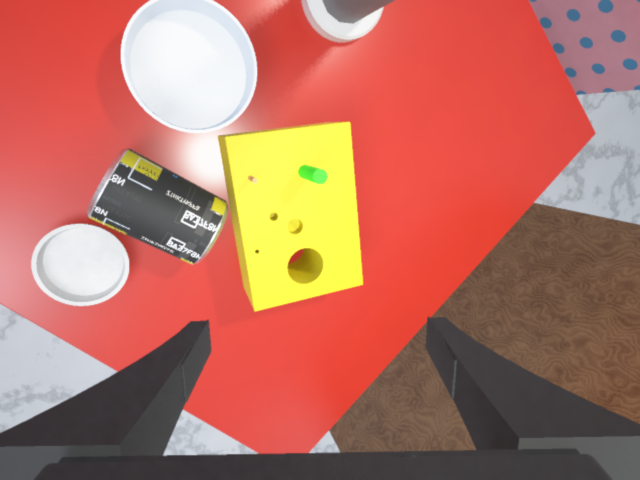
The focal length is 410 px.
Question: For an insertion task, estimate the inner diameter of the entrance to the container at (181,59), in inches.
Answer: 4.4 in.

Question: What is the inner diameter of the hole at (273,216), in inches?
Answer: 0.4 in.

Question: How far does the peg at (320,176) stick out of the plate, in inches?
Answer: 1.9 in.

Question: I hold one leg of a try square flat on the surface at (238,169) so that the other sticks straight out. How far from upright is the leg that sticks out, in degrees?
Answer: 0°.

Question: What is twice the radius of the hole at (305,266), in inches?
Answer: 1.6 in.

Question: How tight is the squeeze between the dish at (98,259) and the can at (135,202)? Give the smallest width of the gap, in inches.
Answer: 0.6 in.

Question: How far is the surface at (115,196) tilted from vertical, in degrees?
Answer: 87°.

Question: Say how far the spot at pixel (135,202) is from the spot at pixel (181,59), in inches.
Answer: 6.0 in.

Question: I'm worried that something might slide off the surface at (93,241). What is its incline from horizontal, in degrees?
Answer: 0°.

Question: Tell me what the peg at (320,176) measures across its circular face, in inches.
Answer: 0.5 in.

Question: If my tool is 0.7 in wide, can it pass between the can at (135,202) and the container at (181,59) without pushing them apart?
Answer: Yep.

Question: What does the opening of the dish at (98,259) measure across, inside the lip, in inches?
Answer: 3.1 in.

